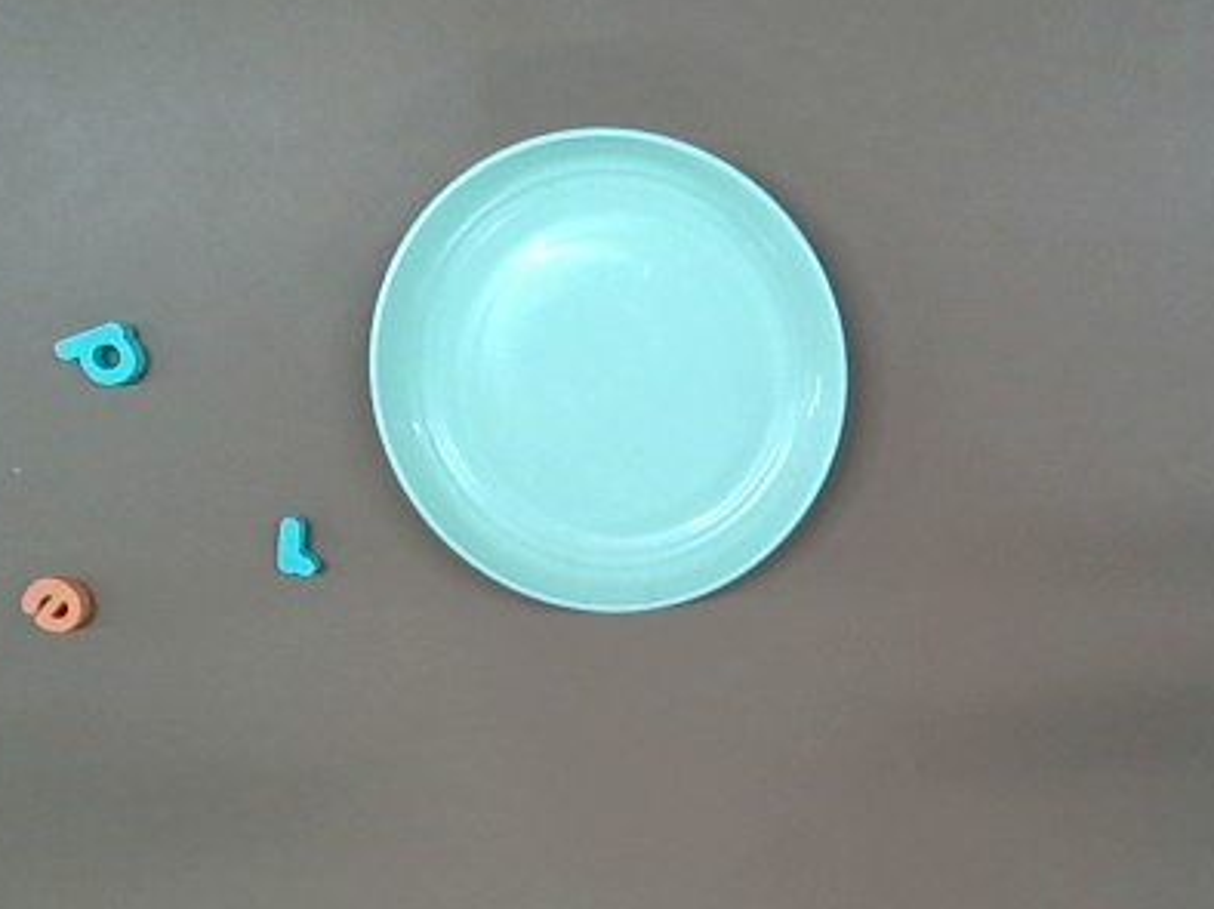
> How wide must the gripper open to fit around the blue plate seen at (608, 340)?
19.8cm.
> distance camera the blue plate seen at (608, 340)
51.4cm.
